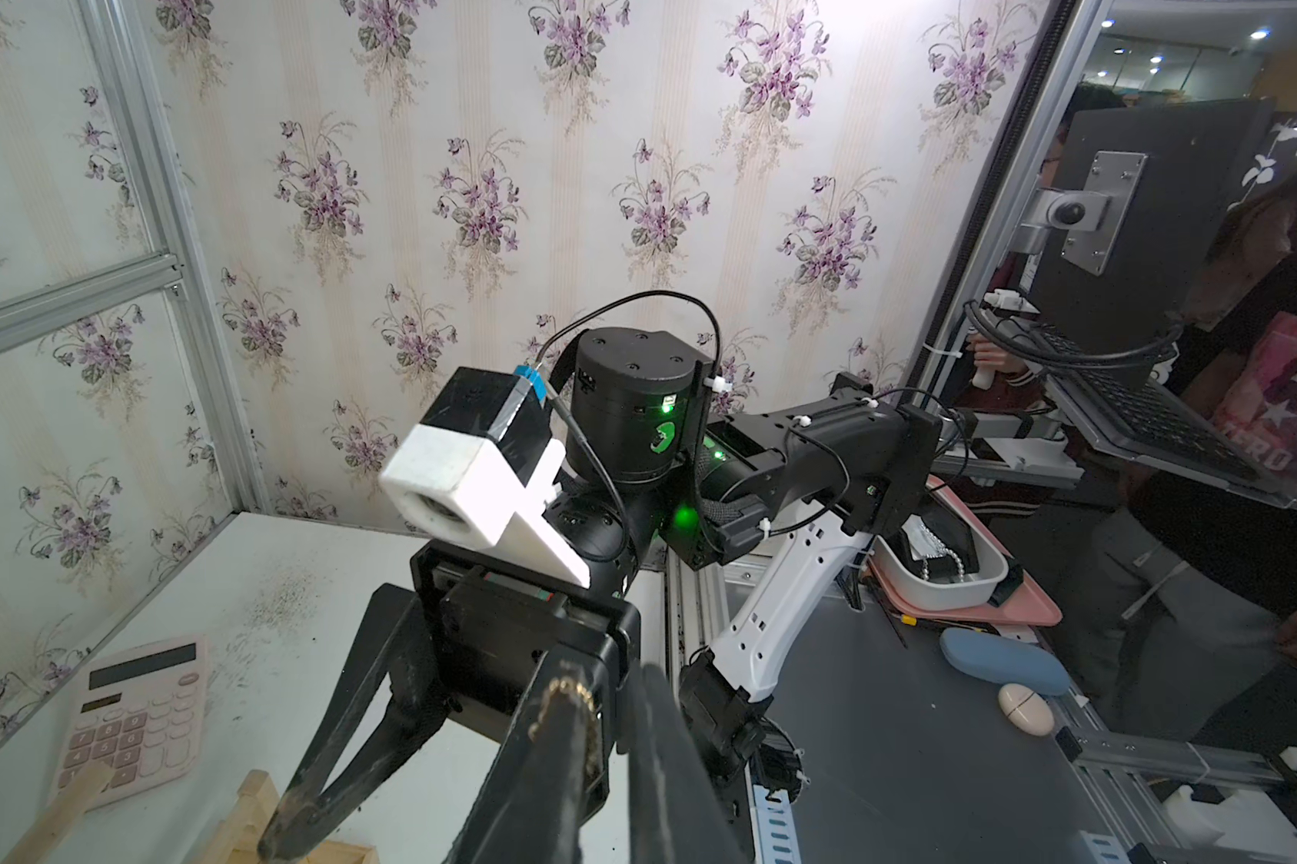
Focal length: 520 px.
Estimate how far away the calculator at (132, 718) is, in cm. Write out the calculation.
Real size ≈ 14.1 cm
Edges: (73, 705), (200, 734)
Size in pixels = sqrt((200 - 73)^2 + (734 - 705)^2) = 130 px
Depth = focal length * real size / size in pixels = 520 * 14.1 / 130 = 56.4 cm
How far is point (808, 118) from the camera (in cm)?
60.0
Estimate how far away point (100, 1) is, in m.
0.572
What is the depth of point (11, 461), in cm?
56.3
